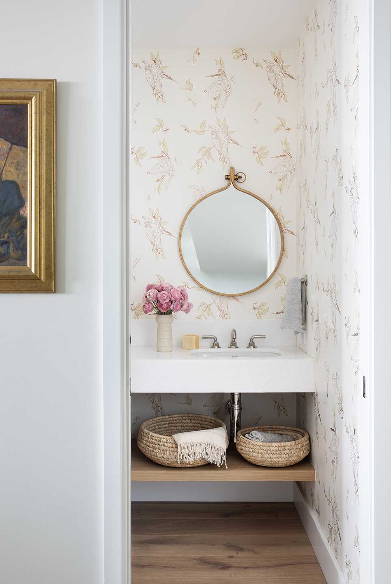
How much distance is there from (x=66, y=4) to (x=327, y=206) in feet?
4.26

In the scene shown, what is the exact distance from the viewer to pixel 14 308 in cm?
143

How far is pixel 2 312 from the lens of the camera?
1.43 m

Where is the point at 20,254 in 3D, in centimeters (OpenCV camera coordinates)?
(-51, -11, 140)

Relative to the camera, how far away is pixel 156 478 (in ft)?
7.80

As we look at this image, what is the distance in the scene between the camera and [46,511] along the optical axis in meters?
1.43

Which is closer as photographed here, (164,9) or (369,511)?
(369,511)

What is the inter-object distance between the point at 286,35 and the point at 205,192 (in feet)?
3.29

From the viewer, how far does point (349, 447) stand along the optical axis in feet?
5.79

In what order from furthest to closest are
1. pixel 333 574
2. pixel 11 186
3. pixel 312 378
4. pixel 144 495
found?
pixel 144 495 > pixel 312 378 > pixel 333 574 > pixel 11 186

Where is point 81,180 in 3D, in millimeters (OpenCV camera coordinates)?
(-341, -333, 1429)

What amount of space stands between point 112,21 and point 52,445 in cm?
127

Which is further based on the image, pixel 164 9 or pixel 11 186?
pixel 164 9

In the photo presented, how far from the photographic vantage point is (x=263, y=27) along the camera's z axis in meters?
2.68

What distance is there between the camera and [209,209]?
2941 mm

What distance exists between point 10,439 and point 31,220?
0.66 m

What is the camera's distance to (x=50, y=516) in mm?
1430

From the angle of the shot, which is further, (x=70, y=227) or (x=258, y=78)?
(x=258, y=78)

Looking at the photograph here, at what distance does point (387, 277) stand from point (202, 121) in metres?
1.88

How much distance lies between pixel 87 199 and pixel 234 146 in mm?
1718

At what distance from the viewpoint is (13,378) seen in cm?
143

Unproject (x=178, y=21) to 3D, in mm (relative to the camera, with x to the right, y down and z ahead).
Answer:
(-92, -1482, 2617)

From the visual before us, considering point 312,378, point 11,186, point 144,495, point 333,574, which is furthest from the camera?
point 144,495
